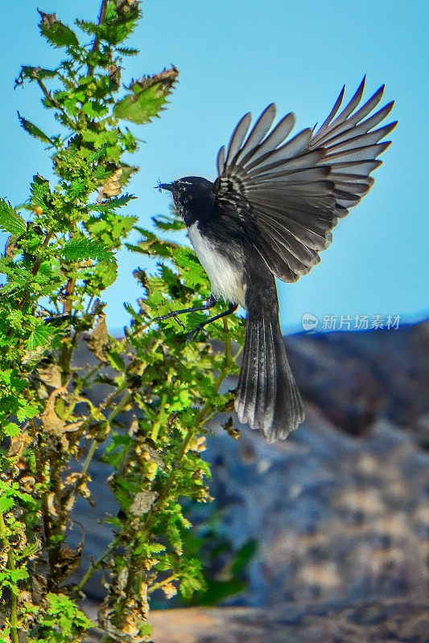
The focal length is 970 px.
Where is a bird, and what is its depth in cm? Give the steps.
Location: (276, 231)
Opposite edges: (241, 420), (344, 86)
Span in pixels = sqrt((344 - 241)^2 + (420 - 86)^2) = 350 px
Actual span ≈ 23.5 cm
Depth = focal length * actual span / span in pixels = 970 * 23.5 / 350 = 65.1 cm
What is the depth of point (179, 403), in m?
0.649
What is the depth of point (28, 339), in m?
0.616
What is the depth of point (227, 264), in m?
0.657
